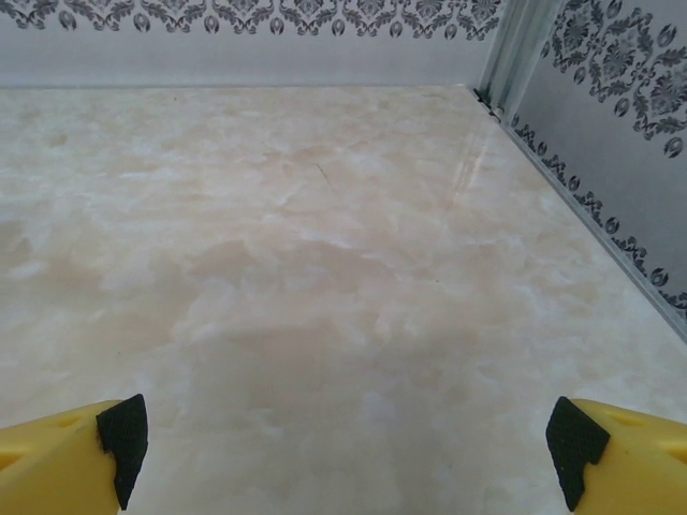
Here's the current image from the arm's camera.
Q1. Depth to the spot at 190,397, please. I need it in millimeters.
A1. 192

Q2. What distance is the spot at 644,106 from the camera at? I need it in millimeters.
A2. 325

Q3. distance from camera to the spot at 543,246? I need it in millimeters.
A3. 288

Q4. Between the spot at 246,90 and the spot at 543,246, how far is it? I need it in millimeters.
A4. 289

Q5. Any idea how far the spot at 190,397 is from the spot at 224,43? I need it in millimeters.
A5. 341

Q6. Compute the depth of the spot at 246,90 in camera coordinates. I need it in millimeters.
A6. 388

